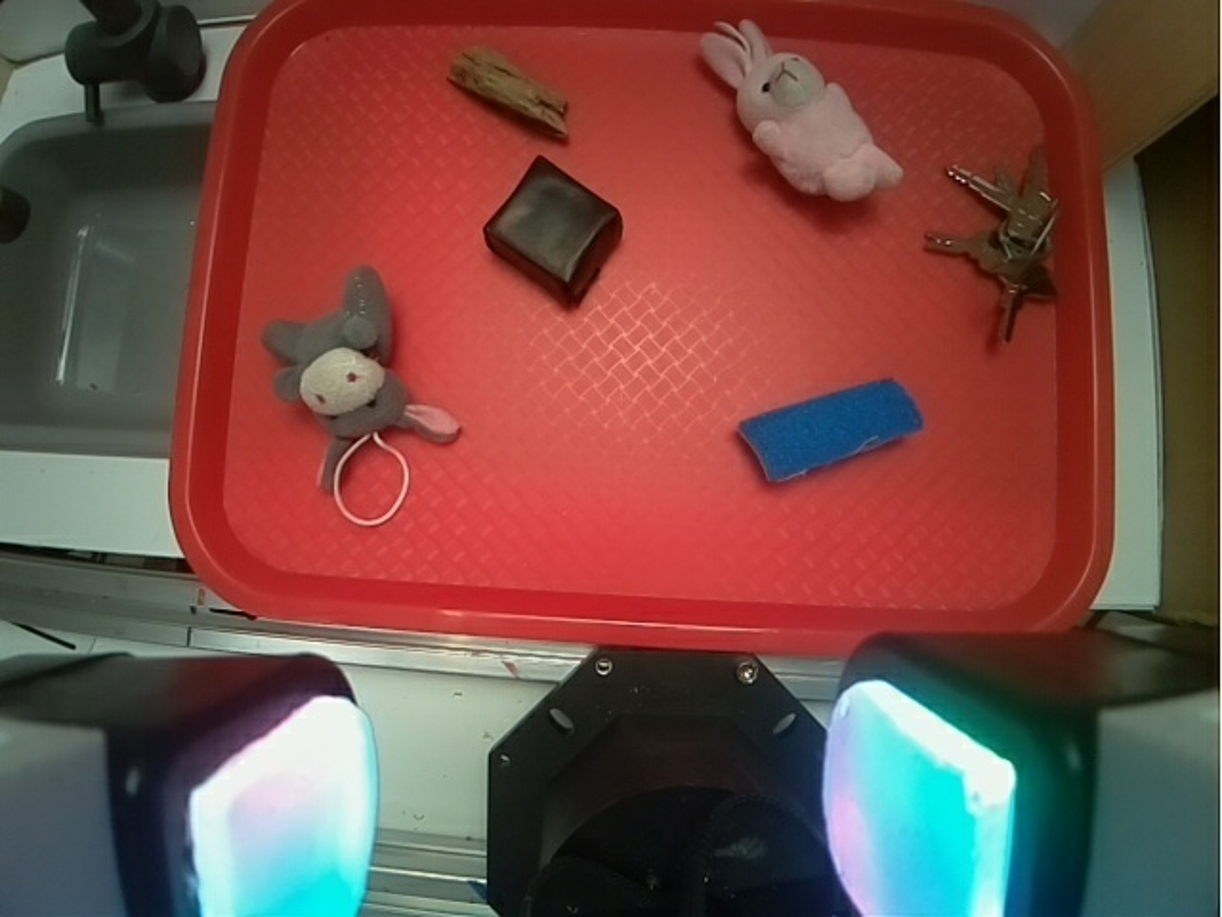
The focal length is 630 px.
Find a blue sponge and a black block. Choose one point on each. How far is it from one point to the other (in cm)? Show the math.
Blue sponge: at (831, 430), depth ≈ 26.6 cm
Black block: at (550, 228), depth ≈ 26.8 cm
Gap in the image plane ≈ 14.8 cm
Depth gap = 26.8 - 26.6 = 0.2 cm
Straight-line distance = sqrt(gap in the image plane^2 + depth gap^2) = sqrt(14.8^2 + 0.2^2) = 14.8 cm
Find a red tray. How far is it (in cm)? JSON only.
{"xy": [631, 575], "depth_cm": 27.9}
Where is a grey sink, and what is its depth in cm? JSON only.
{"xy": [86, 308], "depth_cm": 29.9}
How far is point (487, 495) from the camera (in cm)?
28.3
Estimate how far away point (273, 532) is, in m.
0.285
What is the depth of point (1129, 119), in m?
0.248
